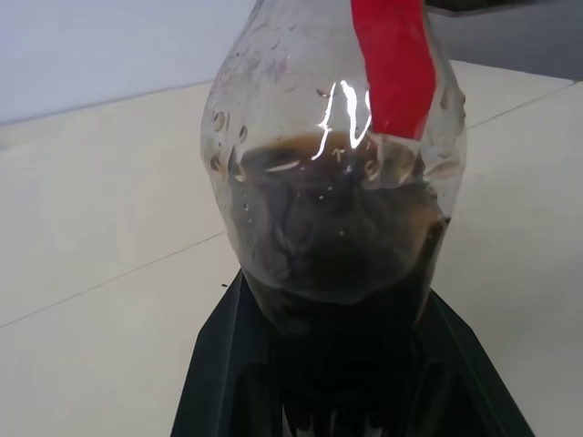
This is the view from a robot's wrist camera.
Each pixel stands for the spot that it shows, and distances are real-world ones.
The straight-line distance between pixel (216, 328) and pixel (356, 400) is 2.8 cm.
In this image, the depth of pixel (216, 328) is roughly 6.6 cm.
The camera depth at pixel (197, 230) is 25.0 cm.
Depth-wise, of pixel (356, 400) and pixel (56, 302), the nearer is pixel (356, 400).
